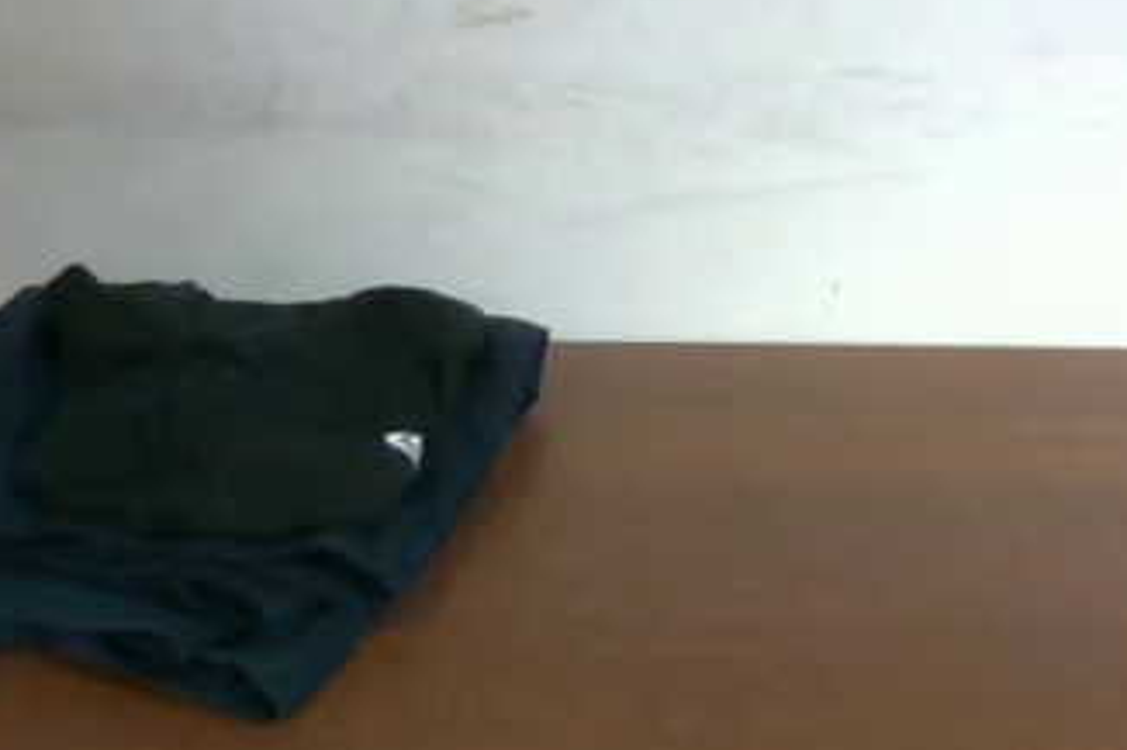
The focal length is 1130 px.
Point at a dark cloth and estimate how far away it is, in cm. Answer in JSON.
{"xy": [233, 409], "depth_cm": 43.4}
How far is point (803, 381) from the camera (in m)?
0.58
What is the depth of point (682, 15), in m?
0.54
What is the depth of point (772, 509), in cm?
47.3
